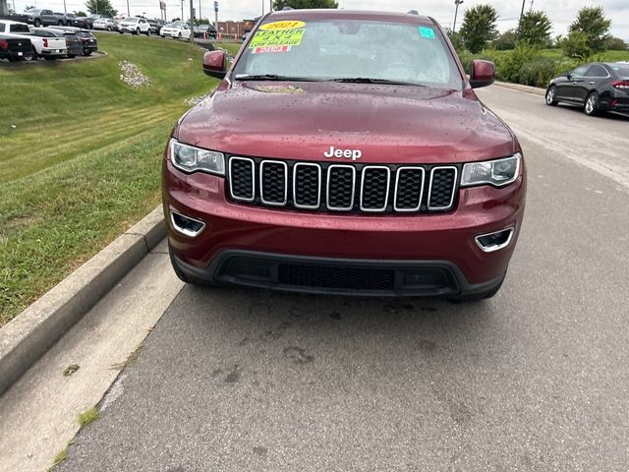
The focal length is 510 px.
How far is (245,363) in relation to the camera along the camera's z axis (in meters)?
2.65

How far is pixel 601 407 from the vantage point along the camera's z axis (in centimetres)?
240

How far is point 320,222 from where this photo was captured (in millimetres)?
2408

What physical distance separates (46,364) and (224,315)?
98cm

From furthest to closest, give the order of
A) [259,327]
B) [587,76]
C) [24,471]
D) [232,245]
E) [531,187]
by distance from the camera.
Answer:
1. [587,76]
2. [531,187]
3. [259,327]
4. [232,245]
5. [24,471]

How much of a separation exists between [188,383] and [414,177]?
4.89 ft

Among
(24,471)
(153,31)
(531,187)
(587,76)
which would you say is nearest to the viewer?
(24,471)

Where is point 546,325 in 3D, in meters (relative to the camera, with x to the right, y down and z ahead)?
(1.43, 0.55, 3.11)

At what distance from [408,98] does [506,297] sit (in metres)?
1.50

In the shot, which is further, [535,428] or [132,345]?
[132,345]

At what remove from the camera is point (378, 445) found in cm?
213

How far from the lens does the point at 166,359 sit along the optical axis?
2.67m

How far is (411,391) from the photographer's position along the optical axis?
247 cm

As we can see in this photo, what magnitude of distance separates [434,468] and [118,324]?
193 centimetres

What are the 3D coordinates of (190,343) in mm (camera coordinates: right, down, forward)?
(-689, 597, 2807)

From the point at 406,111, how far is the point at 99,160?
196 inches

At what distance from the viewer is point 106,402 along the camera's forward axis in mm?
2340

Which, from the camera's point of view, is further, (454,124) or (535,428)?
(454,124)

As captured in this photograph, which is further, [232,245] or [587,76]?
[587,76]

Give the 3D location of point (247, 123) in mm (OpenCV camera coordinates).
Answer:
(-346, -579, 2604)

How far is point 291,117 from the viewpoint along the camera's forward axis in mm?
2627

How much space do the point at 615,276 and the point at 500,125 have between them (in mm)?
1796

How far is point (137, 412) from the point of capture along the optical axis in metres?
2.28
